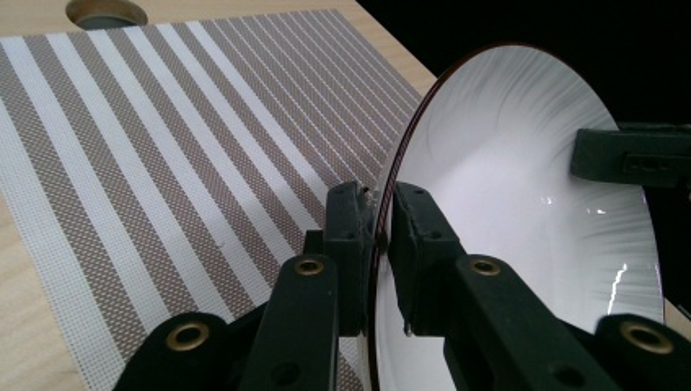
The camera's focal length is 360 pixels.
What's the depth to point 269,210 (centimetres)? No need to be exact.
21 cm

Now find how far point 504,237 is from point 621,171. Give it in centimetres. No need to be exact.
6 cm

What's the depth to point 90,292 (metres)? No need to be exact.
0.16 m

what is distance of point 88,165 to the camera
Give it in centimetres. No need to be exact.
19 cm

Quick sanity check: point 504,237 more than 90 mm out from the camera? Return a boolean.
True

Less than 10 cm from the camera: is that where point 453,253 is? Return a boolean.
True

